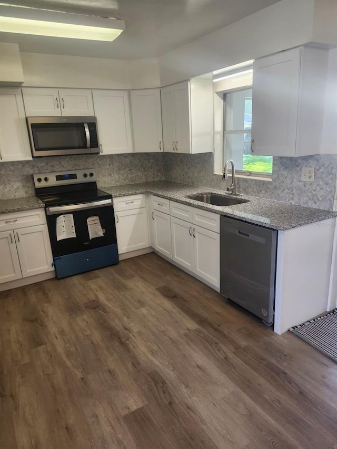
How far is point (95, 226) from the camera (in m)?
3.508
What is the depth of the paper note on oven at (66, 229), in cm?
333.2
